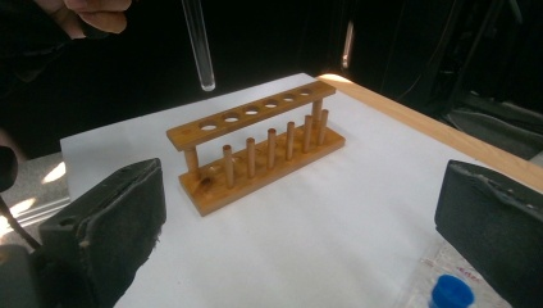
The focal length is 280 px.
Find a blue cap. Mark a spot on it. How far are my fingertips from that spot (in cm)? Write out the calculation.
Where the fingertips would meet: pixel (292, 175), depth ≈ 11.2 cm
Blue cap: pixel (451, 291), depth ≈ 23.3 cm
Forward = object depth - fingertip depth = 23.3 - 11.2 = 12.1 cm
Right of the fingertips ≈ 14.4 cm
Down from the fingertips ≈ 10.8 cm
Straight-line distance = sqrt(forward^2 + right^2 + down^2) = sqrt(12.1^2 + 14.4^2 + 10.8^2) = 21.7 cm
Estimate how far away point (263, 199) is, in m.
0.344
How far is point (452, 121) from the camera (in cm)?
169.9
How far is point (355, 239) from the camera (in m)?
0.298
